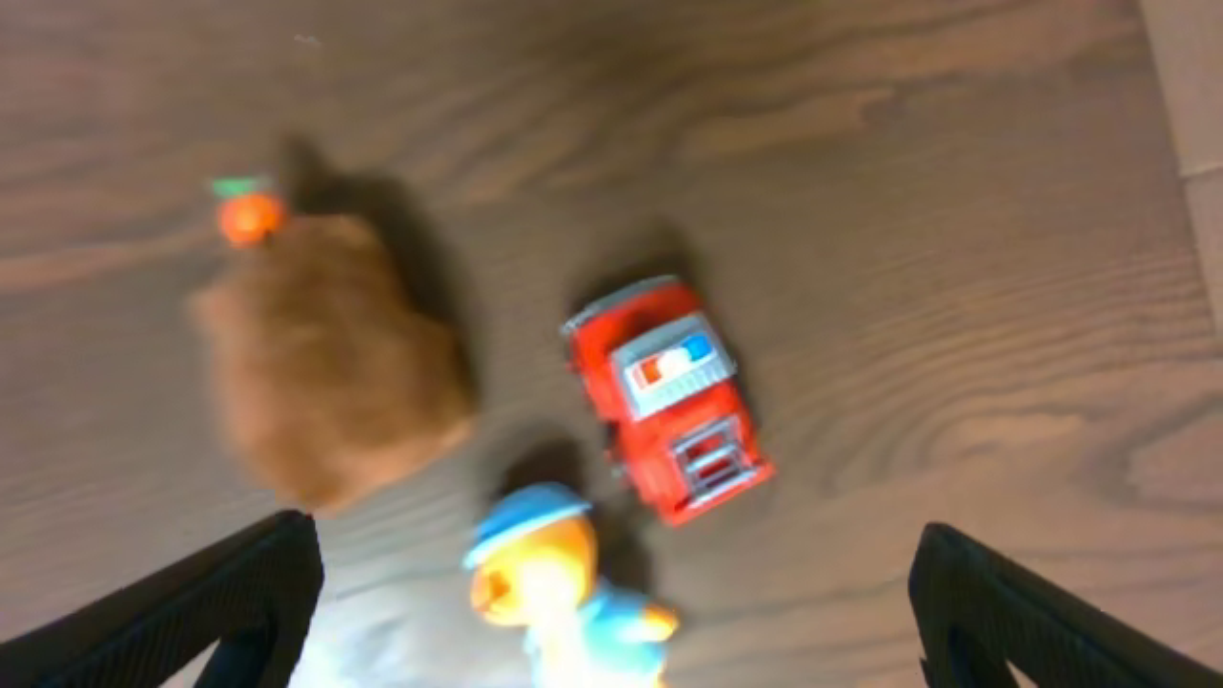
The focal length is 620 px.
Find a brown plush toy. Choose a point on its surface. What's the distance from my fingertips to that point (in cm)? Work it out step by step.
Where the fingertips would meet: at (604, 569), depth ≈ 9.5 cm
Brown plush toy: at (341, 390), depth ≈ 20.9 cm
Ahead = object depth − fingertip depth = 20.9 − 9.5 = 11.4 cm
Right of the fingertips ≈ -8.9 cm
Down from the fingertips ≈ -1.8 cm
Distance = √(ahead² + right² + down²) = √(11.4² + (-8.9)² + (-1.8)²) = 14.6 cm
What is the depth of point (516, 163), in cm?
29.4
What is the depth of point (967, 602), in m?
0.080
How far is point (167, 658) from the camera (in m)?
0.065
